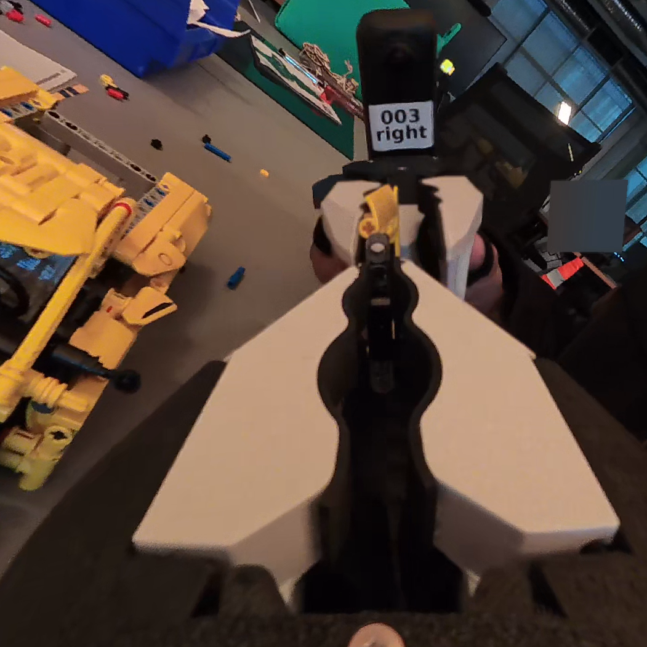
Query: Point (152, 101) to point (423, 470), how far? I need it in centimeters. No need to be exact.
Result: Roughly 47 cm.
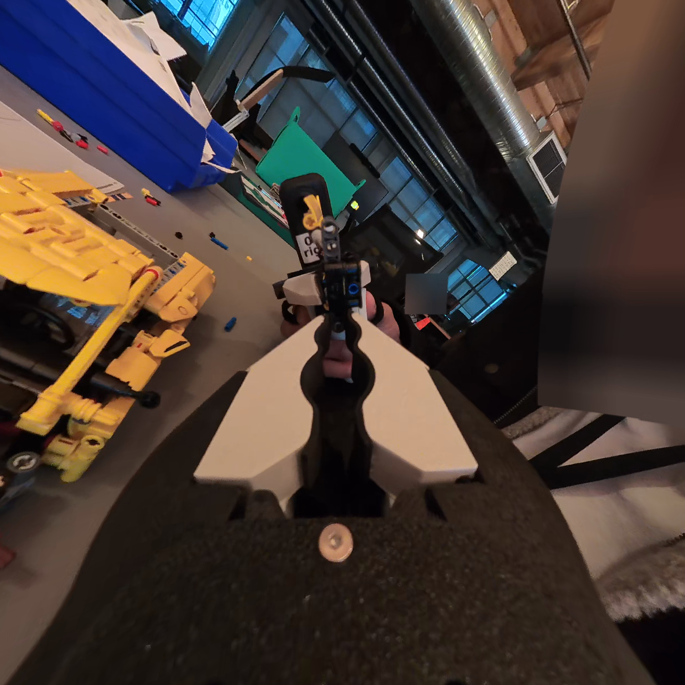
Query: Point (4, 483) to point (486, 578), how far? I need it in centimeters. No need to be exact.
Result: Roughly 13 cm.
